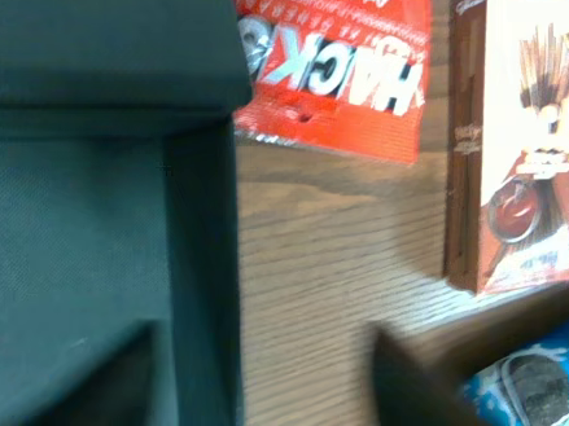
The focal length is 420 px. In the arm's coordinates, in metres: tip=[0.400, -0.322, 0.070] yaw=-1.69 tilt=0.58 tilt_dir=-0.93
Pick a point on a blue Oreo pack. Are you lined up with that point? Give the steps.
Blue Oreo pack: pixel (546, 386)
Where the gripper would land: (174, 269)
Offset right in the picture: about 0.176 m
Offset up in the picture: about -0.069 m
Picture right, in the arm's axes = (cos(yaw), sin(yaw)) = (cos(-1.69), sin(-1.69)) = (-0.119, -0.993)
Picture up, in the arm's axes = (-sin(yaw), cos(yaw)) = (0.993, -0.119)
Move = offset right * picture right + offset up * picture up = 0.176 * (-0.119, -0.993) + (-0.069) * (0.993, -0.119) = (-0.089, -0.167) m
Target = tip + move = (0.400, -0.322) + (-0.089, -0.167) = (0.311, -0.489) m
Length of the move = sqrt((-0.089)^2 + (-0.167)^2) = 0.189 m
Lined up (within 0.02 m)? 0.189 >= 0.02, so no
